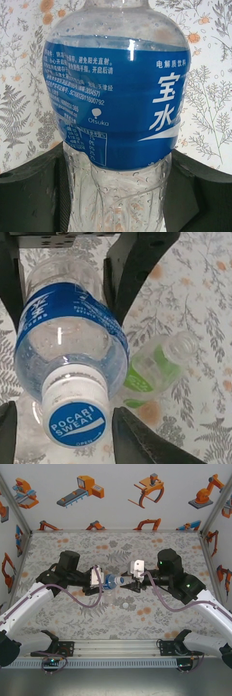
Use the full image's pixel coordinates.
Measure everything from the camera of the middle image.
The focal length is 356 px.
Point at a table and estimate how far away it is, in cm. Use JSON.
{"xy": [229, 424], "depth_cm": 55.3}
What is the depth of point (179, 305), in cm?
61.4
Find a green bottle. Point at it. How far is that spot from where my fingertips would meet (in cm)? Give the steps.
Where the fingertips would meet: pixel (64, 414), depth ~ 14.9 cm
Green bottle: pixel (157, 368), depth ~ 40.3 cm
Ahead = object depth - fingertip depth = 40.3 - 14.9 = 25.4 cm
Right of the fingertips ~ 10.3 cm
Down from the fingertips ~ -1.9 cm
Straight-line distance = sqrt(ahead**2 + right**2 + down**2) = sqrt(25.4**2 + 10.3**2 + (-1.9)**2) = 27.5 cm
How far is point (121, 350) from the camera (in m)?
0.184
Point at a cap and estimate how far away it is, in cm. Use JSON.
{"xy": [73, 420], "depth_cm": 15.2}
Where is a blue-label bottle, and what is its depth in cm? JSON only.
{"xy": [68, 334], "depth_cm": 17.5}
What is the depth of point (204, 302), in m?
0.636
